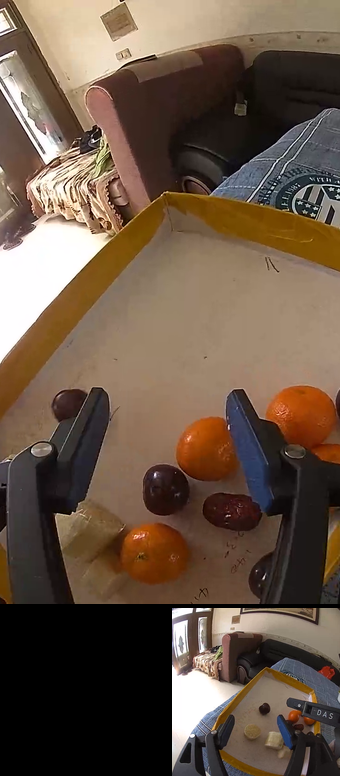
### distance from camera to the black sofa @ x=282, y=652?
135.1 cm

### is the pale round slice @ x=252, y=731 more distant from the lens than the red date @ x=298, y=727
no

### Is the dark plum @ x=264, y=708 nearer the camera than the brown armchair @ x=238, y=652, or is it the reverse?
the dark plum

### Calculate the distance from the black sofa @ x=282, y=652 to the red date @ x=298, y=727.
152.5 cm

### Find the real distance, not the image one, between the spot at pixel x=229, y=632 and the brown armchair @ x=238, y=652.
143.3 cm

